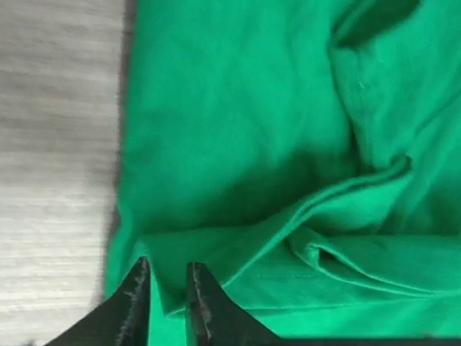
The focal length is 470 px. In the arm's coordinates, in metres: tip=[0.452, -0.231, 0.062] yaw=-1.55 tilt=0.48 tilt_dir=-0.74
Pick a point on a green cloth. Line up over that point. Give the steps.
Green cloth: at (343, 77)
Going straight down, the gripper lands at: (137, 208)
Gap right in the image ≈ 0.081 m
Gap up in the image ≈ 0.043 m
Image right, in the arm's axes = (cos(yaw), sin(yaw)) = (cos(-1.55), sin(-1.55)) = (0.021, -1.000)
Image up, in the arm's axes = (-sin(yaw), cos(yaw)) = (1.000, 0.021)
Move = gap right · image right + gap up · image up = 0.081 · (0.021, -1.000) + 0.043 · (1.000, 0.021) = (0.045, -0.080) m
Target = tip + move = (0.452, -0.231) + (0.045, -0.080) = (0.497, -0.311) m
Length of the move = √(0.045² + (-0.080)²) = 0.092 m
Lined up to begin with (within 0.02 m)? 0.092 ≥ 0.02, so no
